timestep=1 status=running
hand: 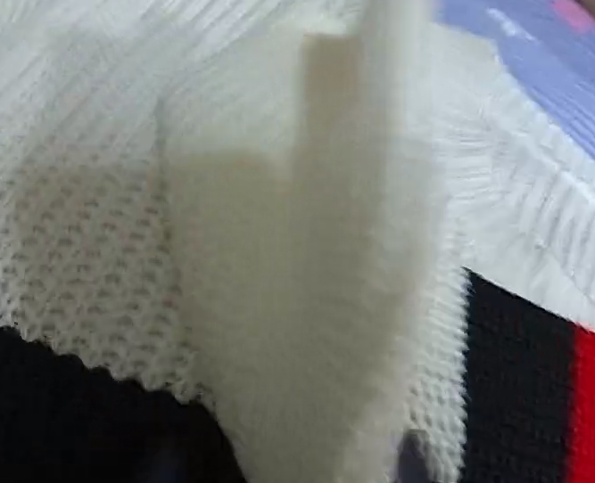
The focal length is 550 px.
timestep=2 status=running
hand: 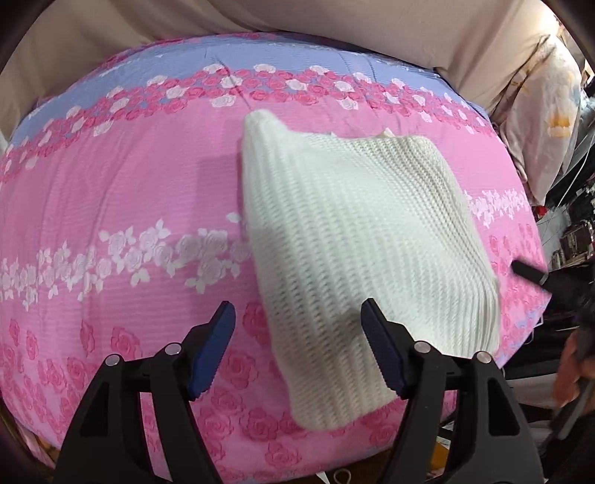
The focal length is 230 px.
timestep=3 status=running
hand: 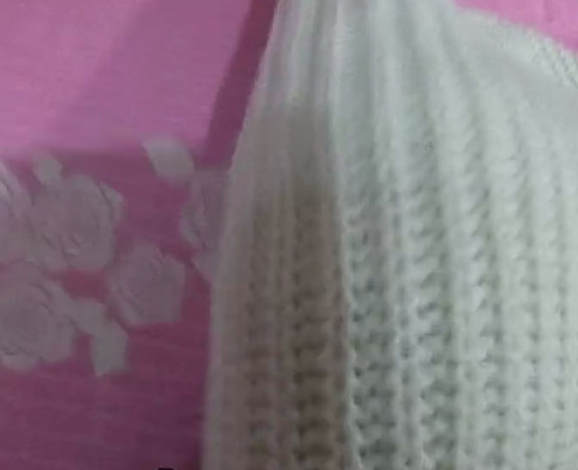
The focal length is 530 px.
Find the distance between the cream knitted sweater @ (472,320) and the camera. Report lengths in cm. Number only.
9.0
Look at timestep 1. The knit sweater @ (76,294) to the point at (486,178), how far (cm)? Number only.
14.3
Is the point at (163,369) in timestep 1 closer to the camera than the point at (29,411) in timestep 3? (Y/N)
N.
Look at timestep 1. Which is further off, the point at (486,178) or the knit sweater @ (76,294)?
point at (486,178)
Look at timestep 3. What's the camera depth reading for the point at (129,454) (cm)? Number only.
10.0
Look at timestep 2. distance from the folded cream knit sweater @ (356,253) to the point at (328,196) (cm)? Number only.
4.6
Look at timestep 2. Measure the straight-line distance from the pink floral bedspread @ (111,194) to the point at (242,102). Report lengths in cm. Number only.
20.6
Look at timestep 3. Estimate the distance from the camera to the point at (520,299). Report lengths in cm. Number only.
9.3
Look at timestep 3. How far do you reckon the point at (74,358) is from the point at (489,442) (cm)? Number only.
8.4
